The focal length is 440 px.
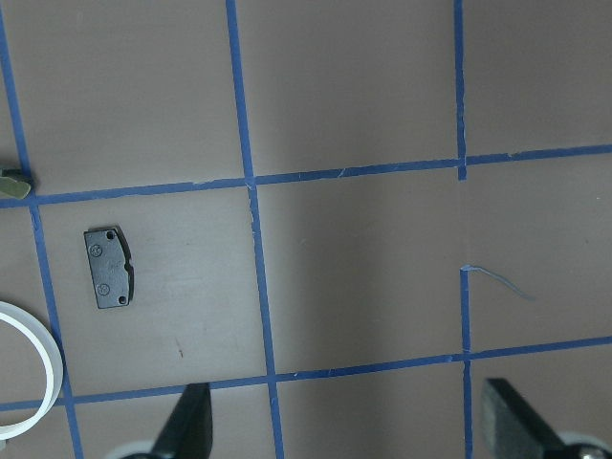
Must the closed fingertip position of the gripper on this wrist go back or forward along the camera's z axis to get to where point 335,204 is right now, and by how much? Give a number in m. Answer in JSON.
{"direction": "forward", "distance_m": 0.349}

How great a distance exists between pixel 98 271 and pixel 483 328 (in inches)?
18.03

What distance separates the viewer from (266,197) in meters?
0.503

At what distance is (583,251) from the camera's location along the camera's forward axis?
1.764ft

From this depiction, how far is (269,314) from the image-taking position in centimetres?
52.5

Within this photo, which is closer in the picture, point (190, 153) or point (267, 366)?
point (190, 153)

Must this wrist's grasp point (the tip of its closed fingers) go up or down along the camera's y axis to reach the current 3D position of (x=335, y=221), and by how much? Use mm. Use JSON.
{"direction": "up", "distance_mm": 69}

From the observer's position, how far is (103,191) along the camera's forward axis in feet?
1.612

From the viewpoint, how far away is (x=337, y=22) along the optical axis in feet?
1.570

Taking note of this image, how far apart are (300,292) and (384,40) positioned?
0.298 metres

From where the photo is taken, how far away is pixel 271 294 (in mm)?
522

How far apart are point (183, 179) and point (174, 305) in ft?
0.482

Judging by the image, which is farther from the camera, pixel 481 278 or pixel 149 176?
pixel 481 278

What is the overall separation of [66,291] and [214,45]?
0.322 meters

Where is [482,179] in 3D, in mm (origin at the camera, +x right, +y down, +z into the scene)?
(202, -60, 515)

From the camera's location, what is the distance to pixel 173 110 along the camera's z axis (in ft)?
1.583

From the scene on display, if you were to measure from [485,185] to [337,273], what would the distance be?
0.201 meters

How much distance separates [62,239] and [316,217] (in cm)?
28.6

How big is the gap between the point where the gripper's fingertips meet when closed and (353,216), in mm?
363

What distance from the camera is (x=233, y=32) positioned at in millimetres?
474

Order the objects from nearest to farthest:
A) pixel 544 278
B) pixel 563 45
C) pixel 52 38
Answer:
pixel 52 38, pixel 563 45, pixel 544 278

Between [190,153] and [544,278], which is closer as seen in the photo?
[190,153]

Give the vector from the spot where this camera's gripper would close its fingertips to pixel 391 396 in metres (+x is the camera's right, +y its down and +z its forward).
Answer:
(0.091, 0.148, 0.391)

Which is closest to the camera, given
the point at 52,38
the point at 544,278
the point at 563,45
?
the point at 52,38

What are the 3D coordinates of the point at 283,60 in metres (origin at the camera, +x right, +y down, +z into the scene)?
(-0.027, -0.185, 0.481)

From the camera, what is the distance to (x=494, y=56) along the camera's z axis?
49.4 centimetres

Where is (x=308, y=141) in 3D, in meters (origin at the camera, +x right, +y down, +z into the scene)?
(0.000, -0.101, 0.497)
